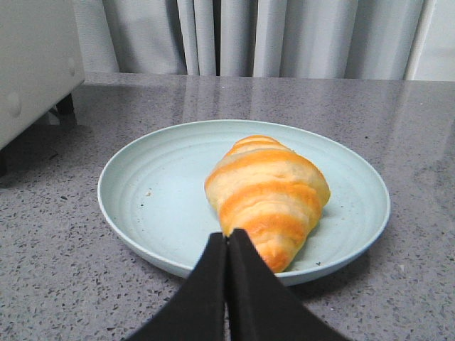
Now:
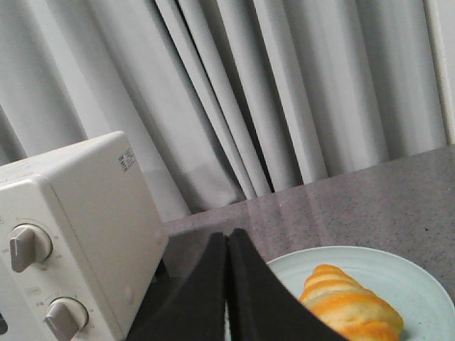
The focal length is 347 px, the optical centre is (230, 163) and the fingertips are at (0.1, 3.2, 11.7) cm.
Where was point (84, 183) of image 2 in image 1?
out of view
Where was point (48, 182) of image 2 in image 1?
out of view
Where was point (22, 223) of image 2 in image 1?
out of view
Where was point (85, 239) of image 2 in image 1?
out of view
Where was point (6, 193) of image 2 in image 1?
out of view
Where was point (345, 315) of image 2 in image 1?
[275, 170]
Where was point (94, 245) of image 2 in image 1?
out of view
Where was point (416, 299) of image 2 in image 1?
[344, 186]
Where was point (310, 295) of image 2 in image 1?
[239, 150]
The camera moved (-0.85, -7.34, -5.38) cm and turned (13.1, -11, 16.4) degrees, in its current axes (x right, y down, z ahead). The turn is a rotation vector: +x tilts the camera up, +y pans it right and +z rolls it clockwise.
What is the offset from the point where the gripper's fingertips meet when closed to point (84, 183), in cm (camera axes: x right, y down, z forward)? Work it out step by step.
In image 1: out of view, so can't triangulate
Depth ≈ 33.9 cm
Right of the camera = (x − centre x) × depth ÷ focal length = (84 − 230) × 33.9 ÷ 347 = -14.3 cm
Down from the camera = (y − centre y) × depth ÷ focal length = (183 − 163) × 33.9 ÷ 347 = 2.0 cm
From the fingertips = (right, down, depth) − fingertips = (-14.3, 2.0, 33.9) − (0.1, 3.2, 11.7) = (-14.4, -1.2, 22.2) cm
Would the fingertips close on that exact spot? no
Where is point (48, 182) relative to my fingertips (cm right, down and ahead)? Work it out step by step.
In image 1: out of view, so can't triangulate
Depth ≈ 29.2 cm
Right of the camera ≈ -15.1 cm
Down from the camera ≈ 1.6 cm
From the fingertips = (right, down, depth) − fingertips = (-15.1, 1.6, 29.2) − (0.1, 3.2, 11.7) = (-15.2, -1.6, 17.5) cm
Would the fingertips close on that exact spot? no
